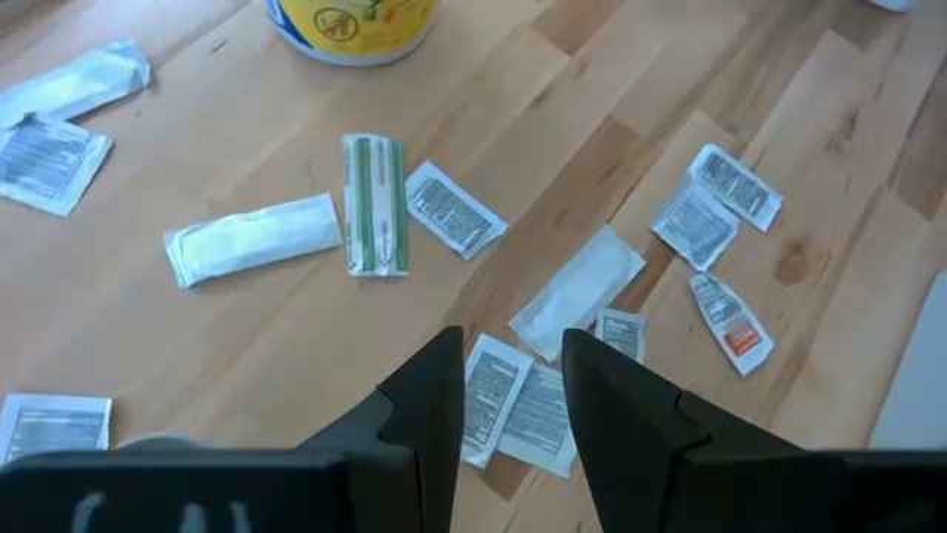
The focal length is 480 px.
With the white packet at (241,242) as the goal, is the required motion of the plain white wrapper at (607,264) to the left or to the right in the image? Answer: left
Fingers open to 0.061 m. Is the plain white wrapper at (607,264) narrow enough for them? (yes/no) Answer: yes
